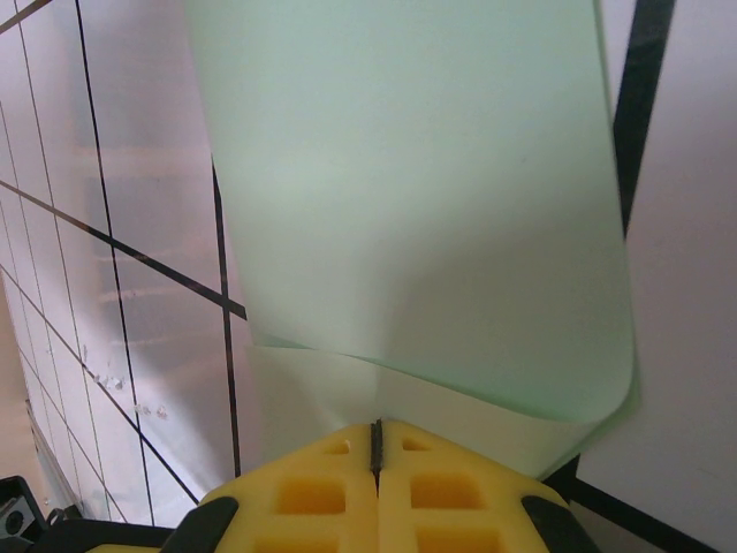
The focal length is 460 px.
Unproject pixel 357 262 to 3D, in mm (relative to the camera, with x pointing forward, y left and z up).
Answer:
(91, 2, 4)

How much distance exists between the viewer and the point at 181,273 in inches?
6.04

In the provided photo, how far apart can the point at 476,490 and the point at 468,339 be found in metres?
0.023

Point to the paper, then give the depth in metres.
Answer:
(415, 207), 0.078 metres

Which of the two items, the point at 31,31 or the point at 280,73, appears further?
the point at 31,31

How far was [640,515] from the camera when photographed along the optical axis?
0.202ft

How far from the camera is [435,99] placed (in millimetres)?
71

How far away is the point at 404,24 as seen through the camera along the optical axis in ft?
0.237

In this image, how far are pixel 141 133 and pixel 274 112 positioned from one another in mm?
80

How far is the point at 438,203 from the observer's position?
75 mm

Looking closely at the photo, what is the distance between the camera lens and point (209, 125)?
121 millimetres

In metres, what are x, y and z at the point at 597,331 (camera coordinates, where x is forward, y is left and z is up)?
(0.061, -0.031, -0.007)

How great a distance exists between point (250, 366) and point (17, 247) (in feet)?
1.232

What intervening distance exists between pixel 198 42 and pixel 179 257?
67 millimetres

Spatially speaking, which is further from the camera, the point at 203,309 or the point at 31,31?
the point at 31,31

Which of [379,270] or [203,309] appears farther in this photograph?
[203,309]

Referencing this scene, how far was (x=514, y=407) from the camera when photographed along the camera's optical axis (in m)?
0.072

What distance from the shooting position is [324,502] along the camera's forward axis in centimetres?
7.3
